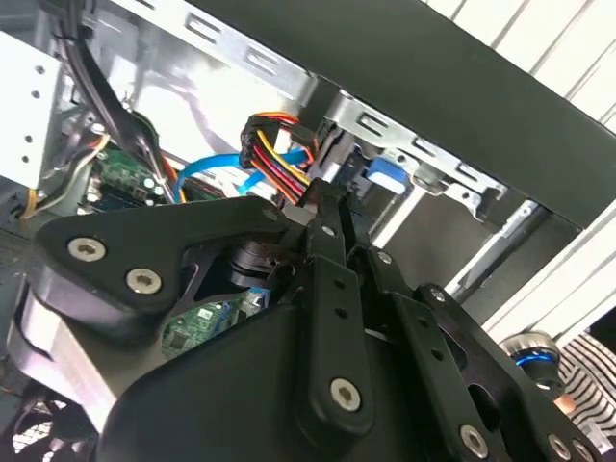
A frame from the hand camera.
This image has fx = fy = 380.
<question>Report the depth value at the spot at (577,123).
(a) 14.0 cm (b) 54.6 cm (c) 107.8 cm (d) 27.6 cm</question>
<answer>(a) 14.0 cm</answer>
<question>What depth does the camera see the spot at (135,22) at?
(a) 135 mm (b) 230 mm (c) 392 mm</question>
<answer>(b) 230 mm</answer>
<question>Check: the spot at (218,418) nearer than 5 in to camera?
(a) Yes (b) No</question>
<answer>(a) Yes</answer>
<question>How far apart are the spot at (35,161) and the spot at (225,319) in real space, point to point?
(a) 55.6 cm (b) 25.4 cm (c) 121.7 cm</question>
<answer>(b) 25.4 cm</answer>
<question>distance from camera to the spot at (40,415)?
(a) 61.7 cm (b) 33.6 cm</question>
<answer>(b) 33.6 cm</answer>
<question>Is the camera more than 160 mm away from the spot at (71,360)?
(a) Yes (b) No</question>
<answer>(b) No</answer>
